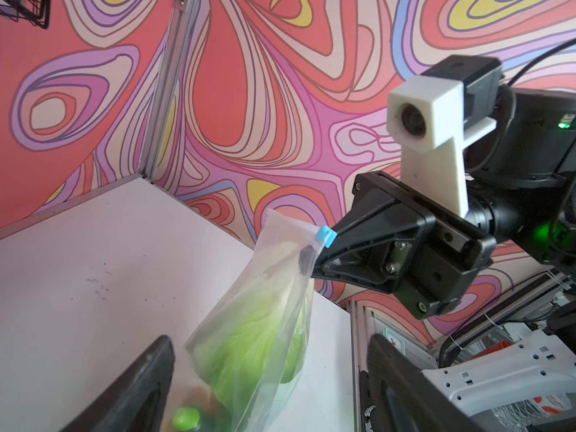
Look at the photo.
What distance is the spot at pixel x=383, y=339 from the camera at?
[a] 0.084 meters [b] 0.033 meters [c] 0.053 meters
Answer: [a] 0.084 meters
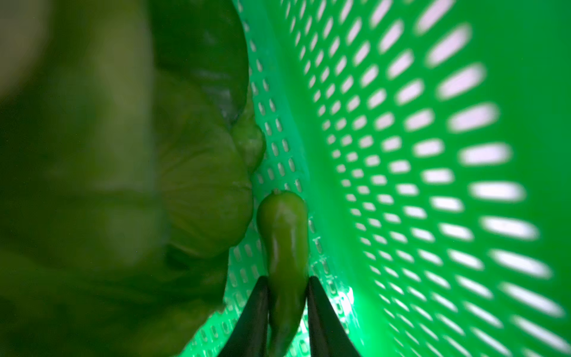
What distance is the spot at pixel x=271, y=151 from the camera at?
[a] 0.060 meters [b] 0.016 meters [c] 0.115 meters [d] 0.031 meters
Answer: [c] 0.115 meters
